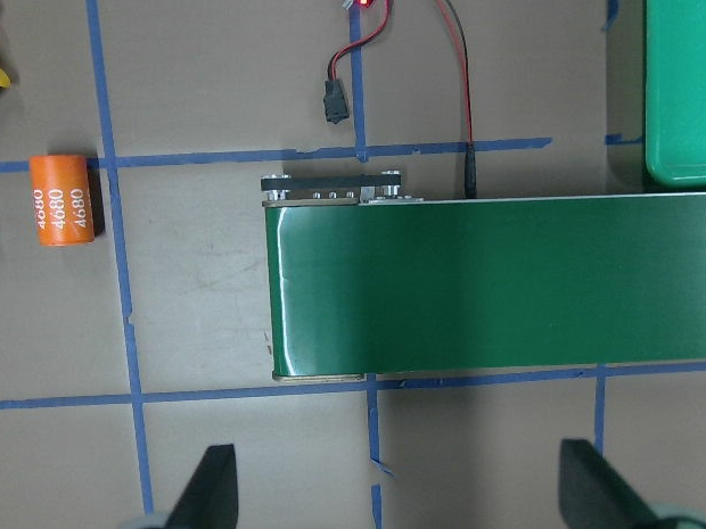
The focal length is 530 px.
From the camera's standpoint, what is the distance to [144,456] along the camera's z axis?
55.1 centimetres

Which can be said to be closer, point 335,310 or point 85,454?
point 335,310

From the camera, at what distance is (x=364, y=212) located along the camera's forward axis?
445 mm

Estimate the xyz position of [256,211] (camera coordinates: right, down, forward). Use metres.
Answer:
(-0.094, -0.052, 0.515)

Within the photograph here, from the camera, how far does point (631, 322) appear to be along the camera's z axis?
0.466 metres

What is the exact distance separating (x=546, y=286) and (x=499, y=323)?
5.2 centimetres

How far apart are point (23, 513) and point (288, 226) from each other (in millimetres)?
434

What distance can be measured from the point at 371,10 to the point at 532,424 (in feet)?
1.457

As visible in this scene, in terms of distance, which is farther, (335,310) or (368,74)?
(368,74)

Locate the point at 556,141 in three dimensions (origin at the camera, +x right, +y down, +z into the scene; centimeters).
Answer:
(19.7, -11.9, 51.3)

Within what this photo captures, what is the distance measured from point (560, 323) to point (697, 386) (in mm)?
217

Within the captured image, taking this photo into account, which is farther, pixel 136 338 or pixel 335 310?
pixel 136 338

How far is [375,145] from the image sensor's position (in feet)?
1.666

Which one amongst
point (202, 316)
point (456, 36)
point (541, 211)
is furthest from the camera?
point (202, 316)

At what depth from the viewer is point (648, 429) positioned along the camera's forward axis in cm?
56.2

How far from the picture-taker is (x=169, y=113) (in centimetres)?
49.8

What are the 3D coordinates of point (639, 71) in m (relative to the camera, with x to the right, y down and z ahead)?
(0.271, -0.184, 0.499)

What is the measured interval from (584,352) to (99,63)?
0.515 metres

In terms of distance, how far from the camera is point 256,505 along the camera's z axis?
56.3 centimetres

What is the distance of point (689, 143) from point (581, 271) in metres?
0.187

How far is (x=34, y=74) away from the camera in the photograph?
490 millimetres

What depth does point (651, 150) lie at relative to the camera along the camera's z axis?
0.491 meters

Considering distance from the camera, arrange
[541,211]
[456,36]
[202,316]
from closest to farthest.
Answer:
[541,211] < [456,36] < [202,316]
